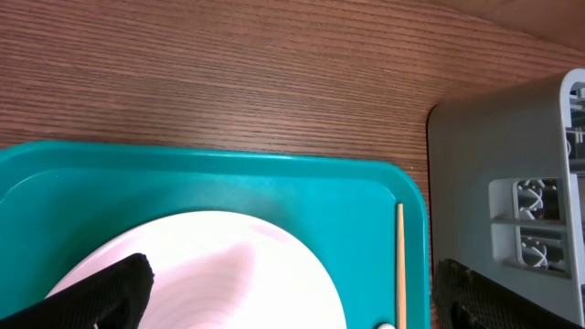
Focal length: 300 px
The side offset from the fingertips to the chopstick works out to 9 centimetres right.
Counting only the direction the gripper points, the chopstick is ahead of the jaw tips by 11 centimetres.
